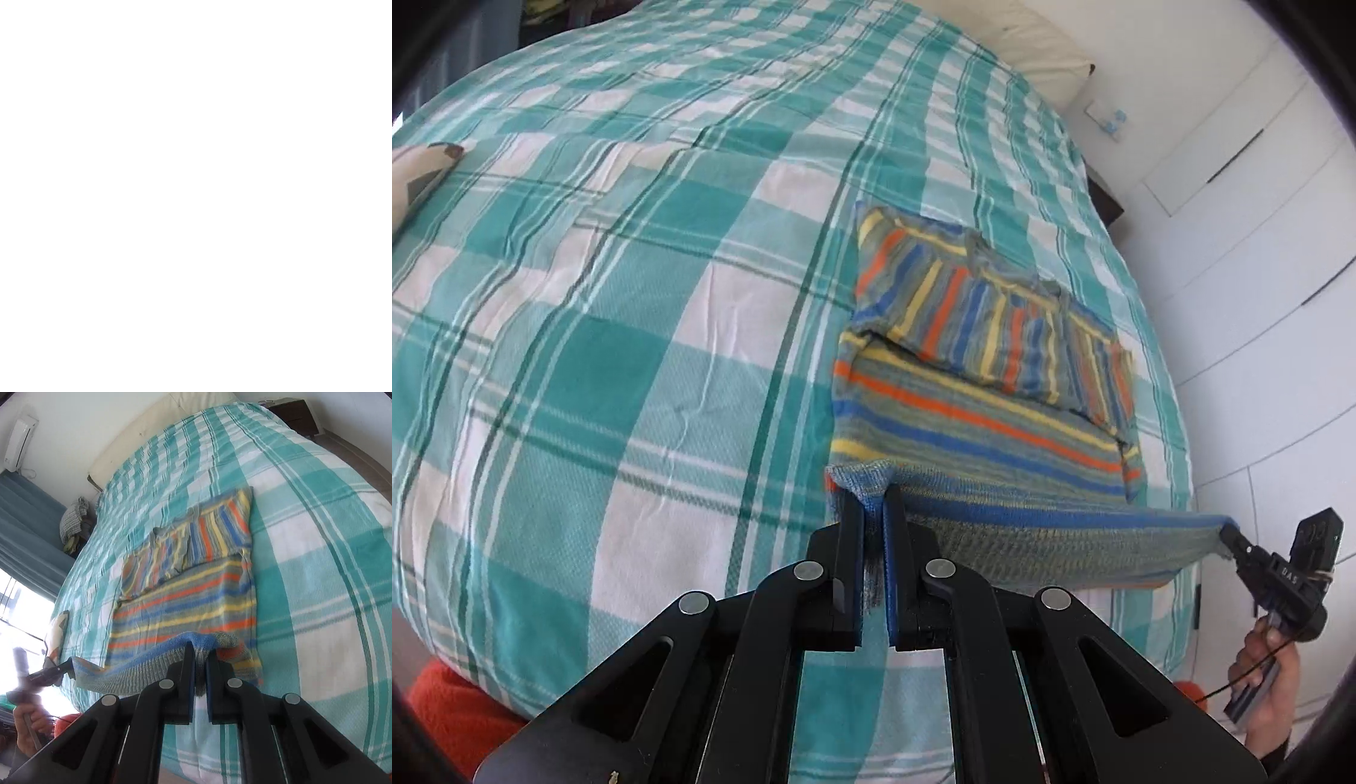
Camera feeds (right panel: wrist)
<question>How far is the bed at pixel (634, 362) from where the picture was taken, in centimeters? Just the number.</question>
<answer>20</answer>
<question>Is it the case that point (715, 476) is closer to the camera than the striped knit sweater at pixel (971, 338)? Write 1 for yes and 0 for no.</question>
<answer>1</answer>
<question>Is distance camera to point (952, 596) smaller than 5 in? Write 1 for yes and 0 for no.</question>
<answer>1</answer>
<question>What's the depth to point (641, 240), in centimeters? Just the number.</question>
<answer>23</answer>
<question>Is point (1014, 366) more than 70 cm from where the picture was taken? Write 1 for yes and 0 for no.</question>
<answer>0</answer>
